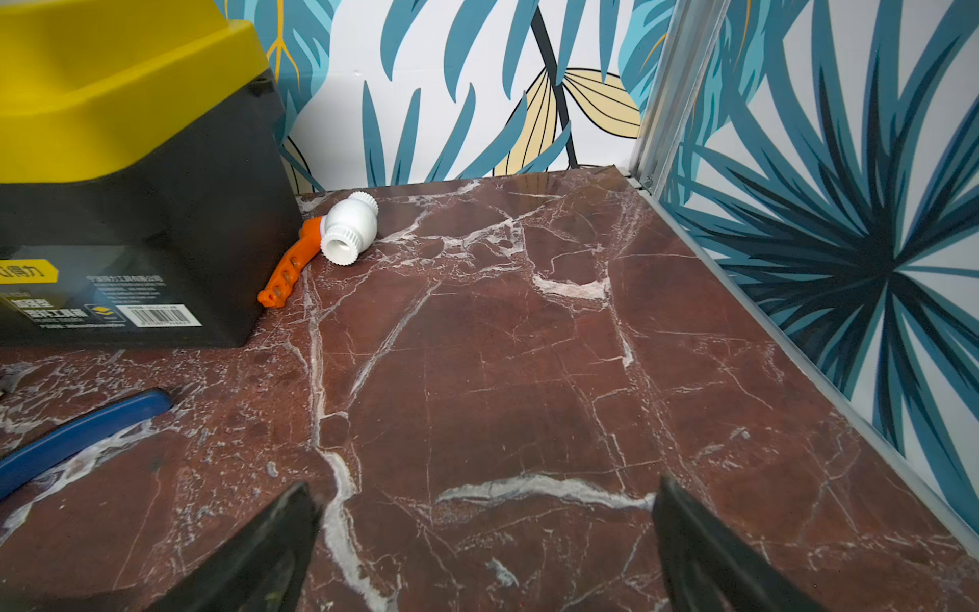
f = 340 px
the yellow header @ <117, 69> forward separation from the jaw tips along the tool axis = 0.116 m.
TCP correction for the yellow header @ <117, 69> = 0.164 m left, 0.106 m up.
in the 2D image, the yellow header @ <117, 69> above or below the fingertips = Above.
